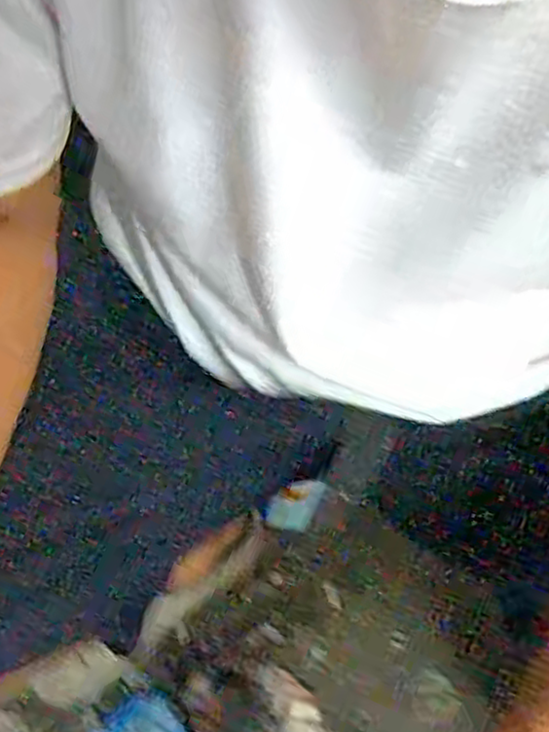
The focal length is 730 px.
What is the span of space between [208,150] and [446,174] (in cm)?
9.3

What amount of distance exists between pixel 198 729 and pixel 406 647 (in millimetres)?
226

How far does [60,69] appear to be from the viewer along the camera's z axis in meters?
0.290

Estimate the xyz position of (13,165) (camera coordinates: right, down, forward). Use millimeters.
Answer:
(-117, -88, 327)

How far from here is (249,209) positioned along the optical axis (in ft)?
1.052

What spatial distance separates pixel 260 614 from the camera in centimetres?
76.2

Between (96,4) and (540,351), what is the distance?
0.272m

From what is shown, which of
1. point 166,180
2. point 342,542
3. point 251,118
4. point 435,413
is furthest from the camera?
point 342,542

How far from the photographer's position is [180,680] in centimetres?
71.8

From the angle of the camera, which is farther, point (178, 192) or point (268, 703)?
point (268, 703)

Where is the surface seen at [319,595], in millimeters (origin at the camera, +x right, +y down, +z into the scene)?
(49, 248, 773)

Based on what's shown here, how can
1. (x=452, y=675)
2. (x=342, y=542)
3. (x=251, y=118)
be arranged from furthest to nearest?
(x=342, y=542) → (x=452, y=675) → (x=251, y=118)

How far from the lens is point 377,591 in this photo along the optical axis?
768 millimetres

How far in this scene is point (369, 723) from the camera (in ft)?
2.289

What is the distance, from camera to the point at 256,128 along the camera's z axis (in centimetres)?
28.8

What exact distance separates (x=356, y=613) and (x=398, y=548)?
8.3 cm

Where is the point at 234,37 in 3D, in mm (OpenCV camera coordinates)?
(-15, -110, 262)

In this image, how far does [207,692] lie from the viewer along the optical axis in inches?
28.15

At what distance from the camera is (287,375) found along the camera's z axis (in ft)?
1.338

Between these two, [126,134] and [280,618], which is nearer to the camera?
[126,134]

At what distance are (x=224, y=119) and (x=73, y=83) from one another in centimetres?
6.3

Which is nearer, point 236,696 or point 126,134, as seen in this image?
point 126,134

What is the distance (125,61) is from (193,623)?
60.9cm
